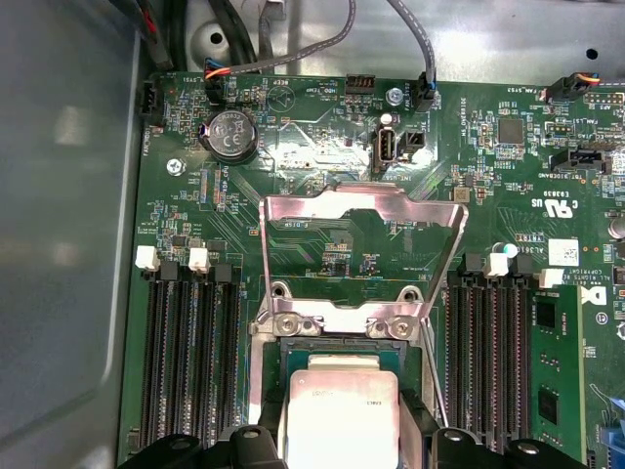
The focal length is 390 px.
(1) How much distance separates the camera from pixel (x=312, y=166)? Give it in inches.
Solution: 6.6
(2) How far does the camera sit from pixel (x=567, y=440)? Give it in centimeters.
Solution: 13.3
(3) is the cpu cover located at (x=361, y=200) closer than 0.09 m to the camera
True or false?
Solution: false
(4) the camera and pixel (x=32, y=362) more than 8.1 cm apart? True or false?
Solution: true
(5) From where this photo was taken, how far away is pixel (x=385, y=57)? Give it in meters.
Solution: 0.188
